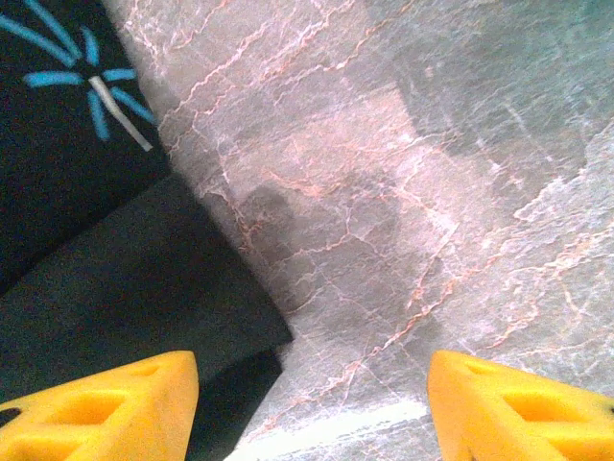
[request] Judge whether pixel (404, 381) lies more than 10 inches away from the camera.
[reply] No.
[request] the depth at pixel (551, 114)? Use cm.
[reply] ~13.0 centimeters.
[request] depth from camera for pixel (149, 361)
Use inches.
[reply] ~3.3 inches.
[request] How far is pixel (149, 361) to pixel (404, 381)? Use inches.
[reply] ~3.9 inches.
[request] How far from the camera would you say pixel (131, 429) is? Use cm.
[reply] ~6.3 centimeters.
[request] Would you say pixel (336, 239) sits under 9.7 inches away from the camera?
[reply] Yes.
